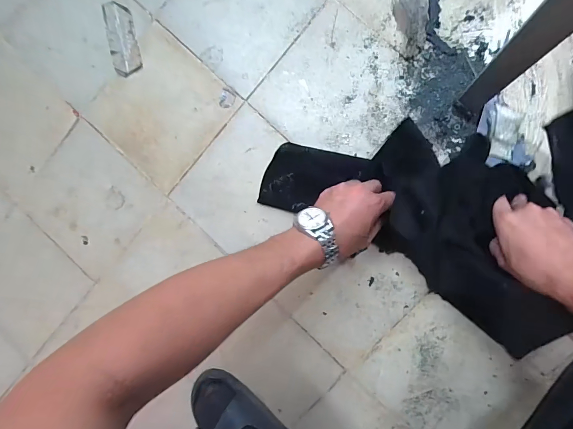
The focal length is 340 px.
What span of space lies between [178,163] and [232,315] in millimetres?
329

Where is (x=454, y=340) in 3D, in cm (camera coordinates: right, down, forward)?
(25.1, 18.8, 48.1)

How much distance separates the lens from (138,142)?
58.0 centimetres

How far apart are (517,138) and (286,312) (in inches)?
16.65

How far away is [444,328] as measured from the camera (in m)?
0.480

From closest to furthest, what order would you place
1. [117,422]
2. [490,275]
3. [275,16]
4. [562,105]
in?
[117,422] → [490,275] → [562,105] → [275,16]

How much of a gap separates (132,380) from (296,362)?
13.71 inches

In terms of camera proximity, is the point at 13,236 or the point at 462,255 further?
the point at 13,236

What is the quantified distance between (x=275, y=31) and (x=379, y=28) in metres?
0.155

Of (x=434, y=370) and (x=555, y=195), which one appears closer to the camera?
(x=555, y=195)

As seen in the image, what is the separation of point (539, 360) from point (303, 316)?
1.145 ft

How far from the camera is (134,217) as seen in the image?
1.959 feet

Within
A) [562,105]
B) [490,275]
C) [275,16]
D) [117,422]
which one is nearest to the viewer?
[117,422]

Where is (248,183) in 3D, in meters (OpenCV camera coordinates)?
(-0.056, -0.049, 0.541)

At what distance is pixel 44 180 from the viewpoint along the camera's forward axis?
613 millimetres

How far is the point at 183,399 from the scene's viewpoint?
1.970 ft

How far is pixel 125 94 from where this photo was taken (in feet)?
1.913

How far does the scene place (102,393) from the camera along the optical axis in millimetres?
229

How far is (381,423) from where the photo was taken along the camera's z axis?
51.6cm

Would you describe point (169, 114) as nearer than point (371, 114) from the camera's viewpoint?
No

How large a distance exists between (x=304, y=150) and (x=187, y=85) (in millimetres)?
221

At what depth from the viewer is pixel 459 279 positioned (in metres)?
0.400

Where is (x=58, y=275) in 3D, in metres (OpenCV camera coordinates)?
(-0.398, 0.108, 0.647)
